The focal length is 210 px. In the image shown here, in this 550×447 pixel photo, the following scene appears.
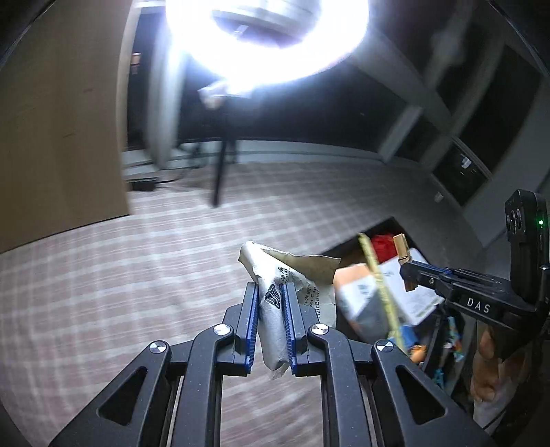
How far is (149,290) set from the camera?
0.227 metres

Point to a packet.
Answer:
(275, 295)

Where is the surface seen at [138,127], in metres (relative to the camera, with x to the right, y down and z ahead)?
(-0.248, -0.195, 0.298)

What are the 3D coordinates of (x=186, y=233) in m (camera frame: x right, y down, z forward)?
(-0.129, 0.002, 0.297)

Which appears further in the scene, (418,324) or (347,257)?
(347,257)

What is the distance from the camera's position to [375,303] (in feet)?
0.842

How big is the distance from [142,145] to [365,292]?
46.1cm

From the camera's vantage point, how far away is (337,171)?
57.6cm

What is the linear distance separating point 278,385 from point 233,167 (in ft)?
1.325

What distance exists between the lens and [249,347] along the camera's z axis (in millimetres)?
70

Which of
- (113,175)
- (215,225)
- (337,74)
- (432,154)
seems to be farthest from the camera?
(432,154)

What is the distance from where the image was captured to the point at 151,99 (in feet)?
0.825

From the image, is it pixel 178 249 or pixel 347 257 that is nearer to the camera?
pixel 178 249

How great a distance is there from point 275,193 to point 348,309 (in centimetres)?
26.7

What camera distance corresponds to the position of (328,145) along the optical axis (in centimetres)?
61.3

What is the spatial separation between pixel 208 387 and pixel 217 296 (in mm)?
222

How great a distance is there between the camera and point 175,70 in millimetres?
224

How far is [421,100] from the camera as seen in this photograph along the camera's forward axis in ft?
1.849
